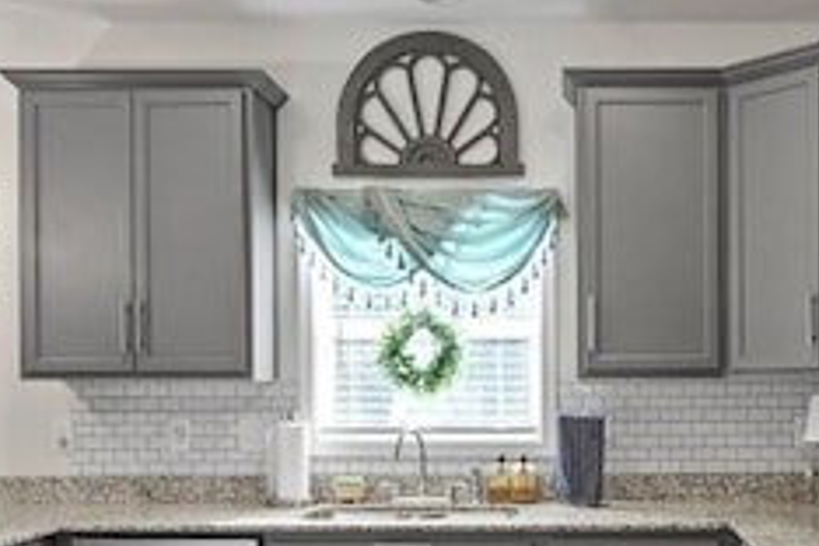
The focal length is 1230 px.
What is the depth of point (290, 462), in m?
4.41
